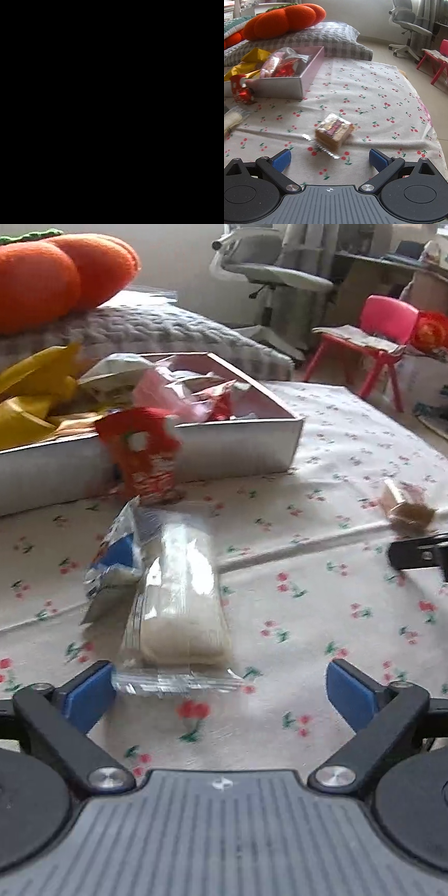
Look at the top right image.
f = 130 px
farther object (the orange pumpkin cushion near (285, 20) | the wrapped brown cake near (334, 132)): the orange pumpkin cushion
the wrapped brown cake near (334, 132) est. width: 38 mm
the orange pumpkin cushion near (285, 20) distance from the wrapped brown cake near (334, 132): 424 mm
